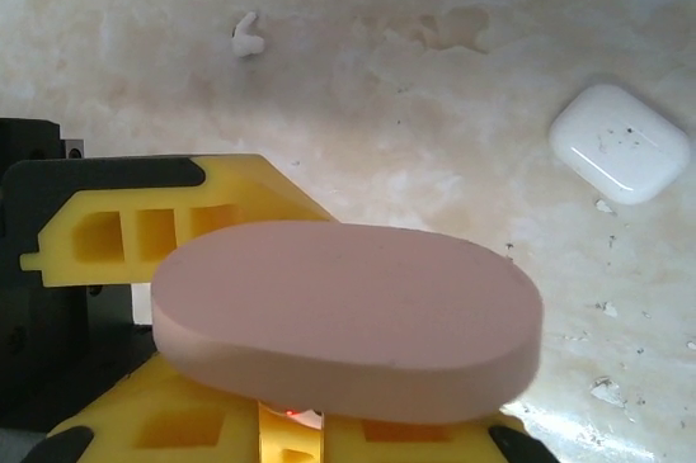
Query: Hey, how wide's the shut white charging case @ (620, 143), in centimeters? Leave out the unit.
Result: 6.0
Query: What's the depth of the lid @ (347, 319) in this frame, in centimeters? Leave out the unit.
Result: 6.5
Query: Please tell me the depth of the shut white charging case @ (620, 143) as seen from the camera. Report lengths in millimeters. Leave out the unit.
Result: 243
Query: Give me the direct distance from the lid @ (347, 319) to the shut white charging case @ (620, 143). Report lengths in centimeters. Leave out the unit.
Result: 23.9
